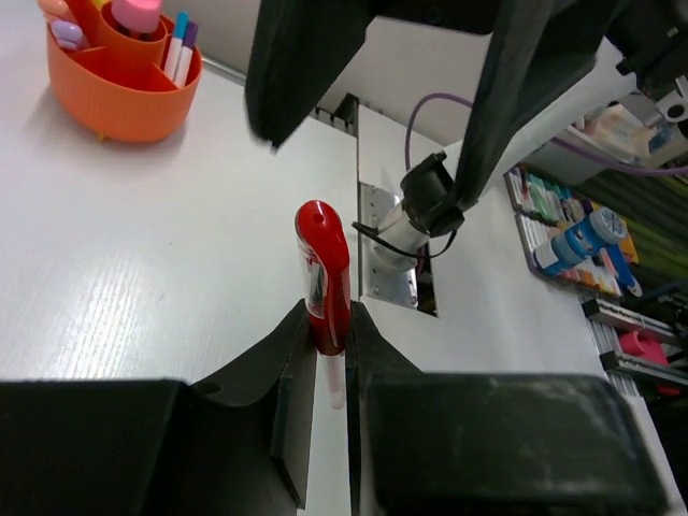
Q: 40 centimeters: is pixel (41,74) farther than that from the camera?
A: Yep
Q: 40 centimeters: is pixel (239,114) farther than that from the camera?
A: Yep
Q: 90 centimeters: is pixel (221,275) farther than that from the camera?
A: Nope
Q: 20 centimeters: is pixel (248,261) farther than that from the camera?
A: Yep
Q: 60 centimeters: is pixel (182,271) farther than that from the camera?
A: Nope
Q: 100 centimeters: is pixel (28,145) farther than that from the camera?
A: Nope
